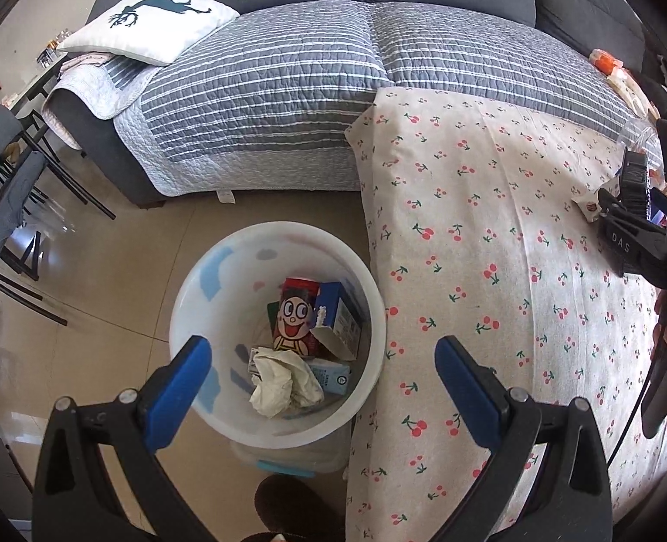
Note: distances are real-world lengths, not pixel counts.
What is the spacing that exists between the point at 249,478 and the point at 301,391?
1.155 ft

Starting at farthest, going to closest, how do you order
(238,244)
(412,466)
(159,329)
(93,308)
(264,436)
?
(93,308)
(159,329)
(238,244)
(264,436)
(412,466)

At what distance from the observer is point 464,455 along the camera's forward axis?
0.450ft

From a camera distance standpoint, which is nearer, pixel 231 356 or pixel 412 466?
pixel 412 466

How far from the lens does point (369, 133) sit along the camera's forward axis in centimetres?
33.7

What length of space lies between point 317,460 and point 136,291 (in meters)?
0.629

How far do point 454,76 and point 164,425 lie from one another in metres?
0.457

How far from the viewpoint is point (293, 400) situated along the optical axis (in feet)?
0.823

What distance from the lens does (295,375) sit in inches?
9.90

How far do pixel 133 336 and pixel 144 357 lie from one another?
0.075 m

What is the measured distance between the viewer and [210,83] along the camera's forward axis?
1.063 ft

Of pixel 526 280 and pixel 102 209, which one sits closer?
pixel 526 280

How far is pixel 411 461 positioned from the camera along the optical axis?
0.475 ft

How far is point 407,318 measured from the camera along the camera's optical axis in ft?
0.615

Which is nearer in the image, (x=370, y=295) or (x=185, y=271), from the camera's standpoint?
(x=370, y=295)

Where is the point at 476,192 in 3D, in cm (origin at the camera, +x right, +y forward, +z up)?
(13.5, 21.9, 7.2)

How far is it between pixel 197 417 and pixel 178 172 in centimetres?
53.7

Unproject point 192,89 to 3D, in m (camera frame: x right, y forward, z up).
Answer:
(-0.235, 0.329, 0.306)

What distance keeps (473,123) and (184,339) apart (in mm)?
390

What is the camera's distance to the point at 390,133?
0.262 meters

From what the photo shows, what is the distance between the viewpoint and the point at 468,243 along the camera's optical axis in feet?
0.661

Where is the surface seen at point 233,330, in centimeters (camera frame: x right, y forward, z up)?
(-11.9, 30.0, -7.1)

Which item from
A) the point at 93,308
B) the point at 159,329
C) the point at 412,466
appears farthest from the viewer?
the point at 93,308
